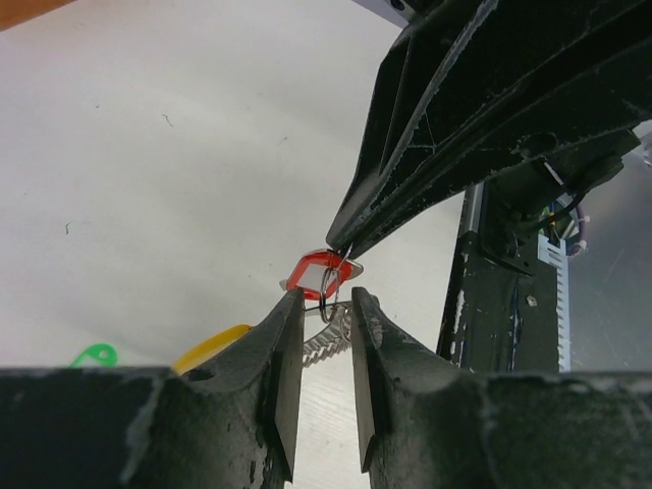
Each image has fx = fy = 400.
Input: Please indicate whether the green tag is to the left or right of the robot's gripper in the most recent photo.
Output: left
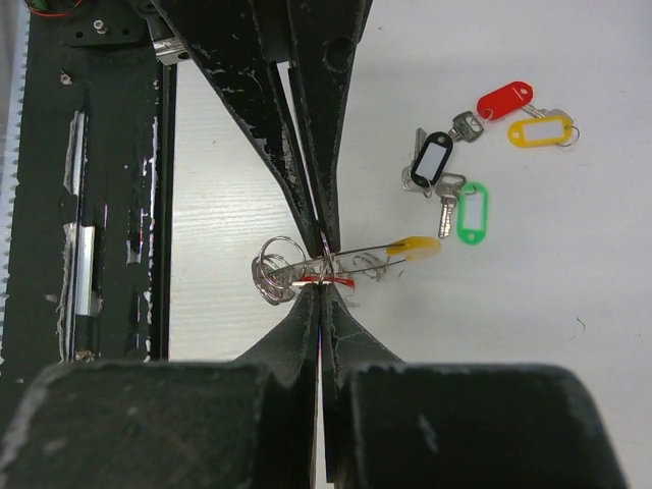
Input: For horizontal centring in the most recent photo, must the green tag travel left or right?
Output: left
